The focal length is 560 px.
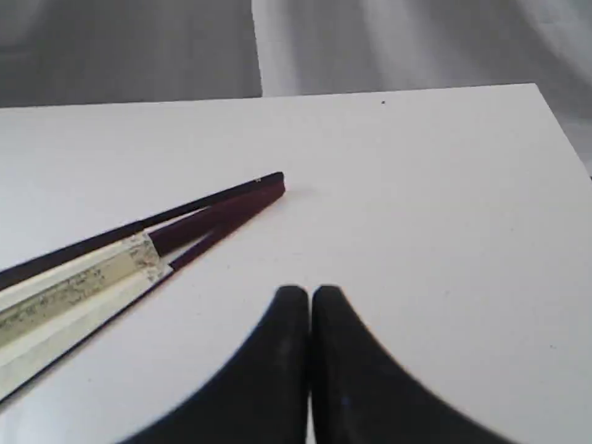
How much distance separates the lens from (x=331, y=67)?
4.714 ft

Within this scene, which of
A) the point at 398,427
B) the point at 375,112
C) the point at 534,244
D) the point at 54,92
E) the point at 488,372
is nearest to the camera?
the point at 398,427

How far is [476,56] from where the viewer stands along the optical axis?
1420 millimetres

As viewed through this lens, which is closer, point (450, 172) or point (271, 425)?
point (271, 425)

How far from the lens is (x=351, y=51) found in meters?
1.411

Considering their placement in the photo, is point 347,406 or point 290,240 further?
point 290,240

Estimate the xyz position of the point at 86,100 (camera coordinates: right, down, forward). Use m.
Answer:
(-0.585, -0.339, 1.564)

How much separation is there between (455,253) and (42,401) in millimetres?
329

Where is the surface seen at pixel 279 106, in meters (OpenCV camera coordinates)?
(-0.020, -0.139, 0.667)

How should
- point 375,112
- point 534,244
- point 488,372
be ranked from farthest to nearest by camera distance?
point 375,112, point 534,244, point 488,372

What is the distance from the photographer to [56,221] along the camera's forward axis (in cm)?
54.0

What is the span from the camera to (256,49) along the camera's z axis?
1.447 meters

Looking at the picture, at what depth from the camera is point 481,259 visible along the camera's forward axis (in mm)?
457

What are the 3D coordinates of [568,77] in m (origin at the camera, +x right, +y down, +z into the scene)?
(0.722, -0.384, 1.463)

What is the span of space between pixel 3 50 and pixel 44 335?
1.307 metres

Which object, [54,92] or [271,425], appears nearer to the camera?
[271,425]

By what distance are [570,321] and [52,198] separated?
0.480 metres

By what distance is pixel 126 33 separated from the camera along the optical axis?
4.734 feet

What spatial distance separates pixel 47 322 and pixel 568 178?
1.552 ft

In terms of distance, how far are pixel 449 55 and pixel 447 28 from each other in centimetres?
7.1

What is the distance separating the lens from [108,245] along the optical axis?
50.3cm

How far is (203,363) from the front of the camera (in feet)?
1.349

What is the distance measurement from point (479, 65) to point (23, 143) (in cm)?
116.1
